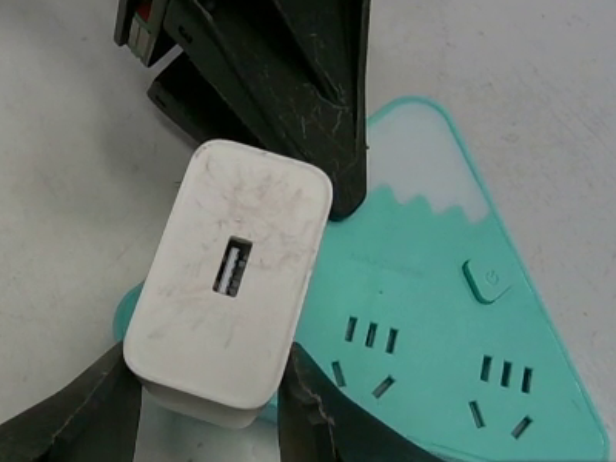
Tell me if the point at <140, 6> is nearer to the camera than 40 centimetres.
yes
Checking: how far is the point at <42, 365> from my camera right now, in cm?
18.8 centimetres
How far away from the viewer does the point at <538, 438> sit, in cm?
17.8 centimetres
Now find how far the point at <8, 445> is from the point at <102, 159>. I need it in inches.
7.0 inches
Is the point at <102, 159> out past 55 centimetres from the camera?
no
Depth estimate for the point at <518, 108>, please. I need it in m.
0.303 metres
